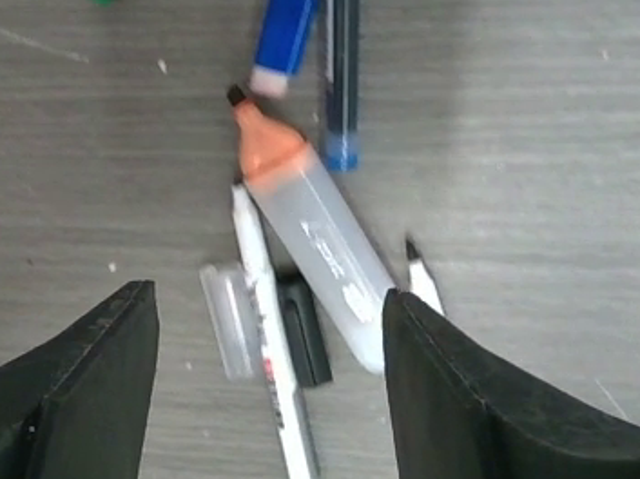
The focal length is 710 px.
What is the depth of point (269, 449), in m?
0.268
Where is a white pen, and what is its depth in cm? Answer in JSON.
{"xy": [287, 400], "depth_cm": 24.6}
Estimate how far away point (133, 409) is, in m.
0.126
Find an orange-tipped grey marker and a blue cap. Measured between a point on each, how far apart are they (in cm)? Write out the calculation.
Orange-tipped grey marker: pixel (296, 195), depth ~ 21.4 cm
Blue cap: pixel (290, 9), depth ~ 19.6 cm
Offset across the image ~ 5.0 cm
Depth offset = 21.4 - 19.6 = 1.8 cm
Distance = sqrt(offset across the image**2 + depth offset**2) = sqrt(5.0**2 + 1.8**2) = 5.3 cm
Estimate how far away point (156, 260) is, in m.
0.243
